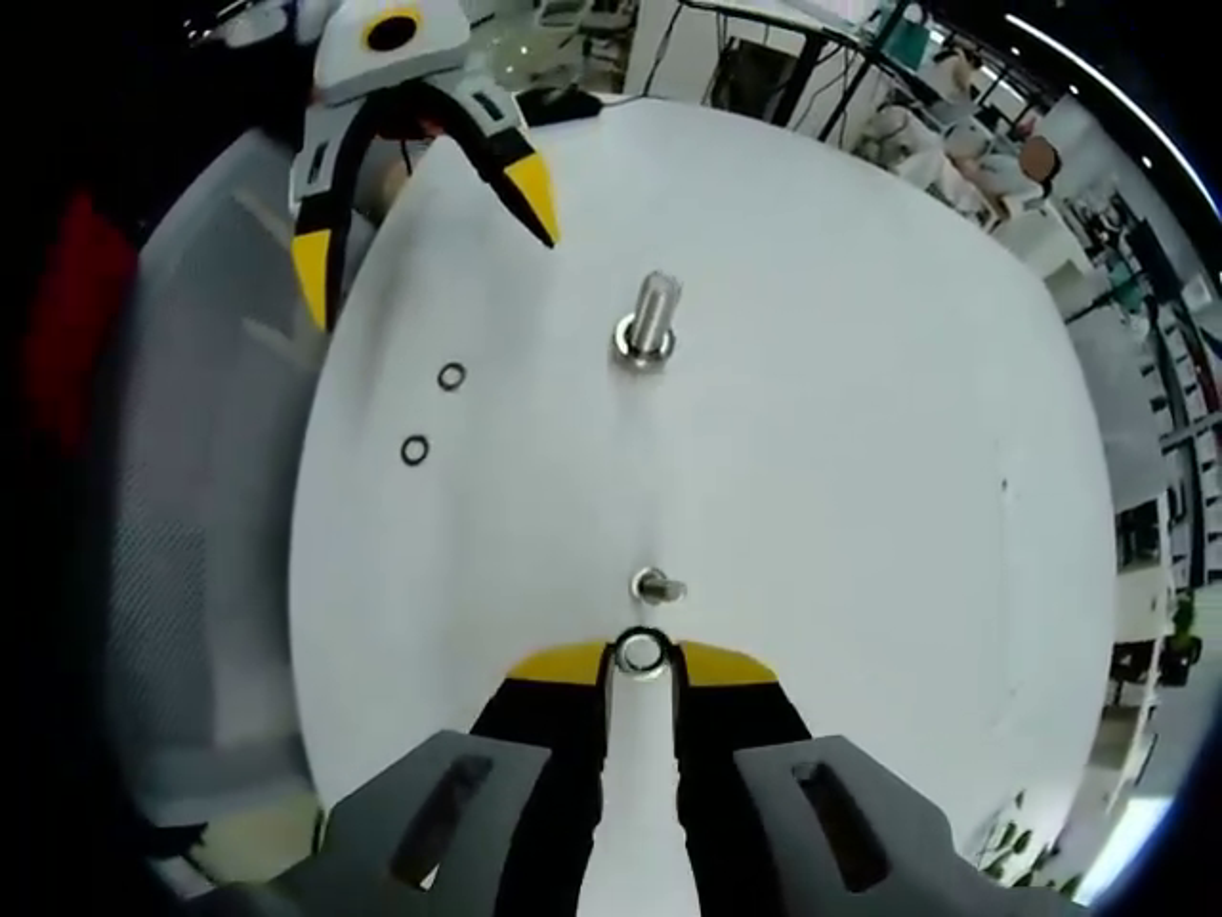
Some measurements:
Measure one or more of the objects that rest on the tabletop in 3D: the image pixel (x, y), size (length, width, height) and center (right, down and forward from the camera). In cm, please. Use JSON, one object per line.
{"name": "silver metal bolt", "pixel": [644, 339], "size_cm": [3.4, 2.5, 6.7], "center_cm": [1.9, -7.0, 21.3]}

